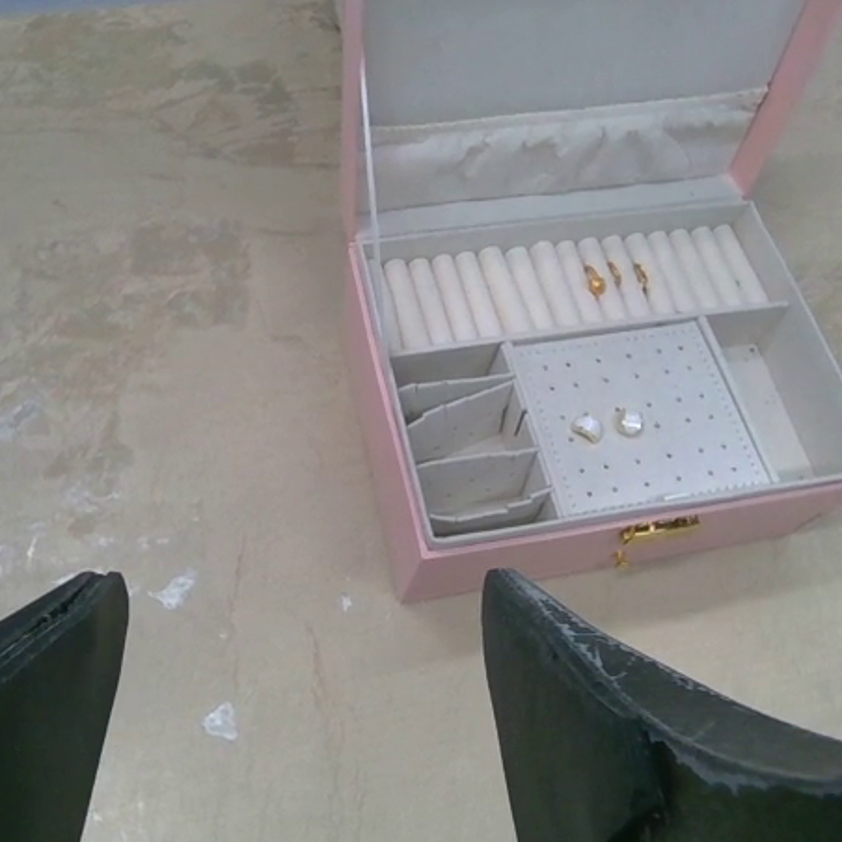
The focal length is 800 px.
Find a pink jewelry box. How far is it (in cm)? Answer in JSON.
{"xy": [613, 420], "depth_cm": 38.4}
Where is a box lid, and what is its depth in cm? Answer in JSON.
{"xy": [630, 92], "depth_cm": 39.3}
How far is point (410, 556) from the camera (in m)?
0.368
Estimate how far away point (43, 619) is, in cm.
11.1
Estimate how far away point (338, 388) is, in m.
0.466
